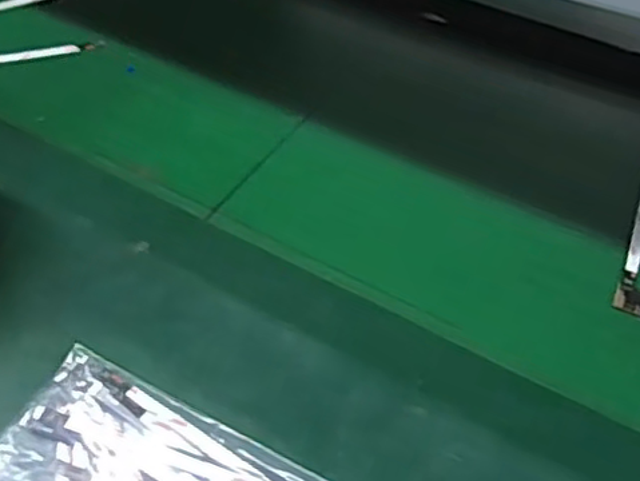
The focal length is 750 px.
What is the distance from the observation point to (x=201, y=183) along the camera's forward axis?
1.684 feet

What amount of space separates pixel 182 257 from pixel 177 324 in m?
0.048

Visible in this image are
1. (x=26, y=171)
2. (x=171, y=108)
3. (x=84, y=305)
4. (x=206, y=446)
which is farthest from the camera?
(x=171, y=108)

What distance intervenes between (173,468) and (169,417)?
29 millimetres

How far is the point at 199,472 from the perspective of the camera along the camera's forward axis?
0.370 m

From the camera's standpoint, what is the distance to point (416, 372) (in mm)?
410

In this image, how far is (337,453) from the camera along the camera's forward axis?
0.384 meters

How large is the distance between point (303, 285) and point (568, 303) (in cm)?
16.5

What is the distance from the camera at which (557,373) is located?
17.19 inches

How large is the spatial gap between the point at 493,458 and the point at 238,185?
0.247 m

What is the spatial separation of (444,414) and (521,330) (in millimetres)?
91

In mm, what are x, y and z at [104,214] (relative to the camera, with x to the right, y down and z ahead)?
(-136, -16, 473)

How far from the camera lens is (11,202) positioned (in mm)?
463

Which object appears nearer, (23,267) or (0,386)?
(0,386)

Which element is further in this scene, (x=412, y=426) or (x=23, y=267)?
(x=23, y=267)

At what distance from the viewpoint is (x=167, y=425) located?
0.388 metres

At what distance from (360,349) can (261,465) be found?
0.280 ft

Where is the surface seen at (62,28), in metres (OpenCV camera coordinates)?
(-0.185, -0.152, 0.536)

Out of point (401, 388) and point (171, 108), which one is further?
point (171, 108)

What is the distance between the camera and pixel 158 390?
15.85 inches

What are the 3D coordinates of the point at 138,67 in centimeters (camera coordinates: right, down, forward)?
(-13.6, -12.9, 55.9)

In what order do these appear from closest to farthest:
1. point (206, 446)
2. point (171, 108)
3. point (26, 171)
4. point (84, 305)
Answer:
point (206, 446) < point (84, 305) < point (26, 171) < point (171, 108)

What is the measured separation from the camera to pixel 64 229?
0.462 meters
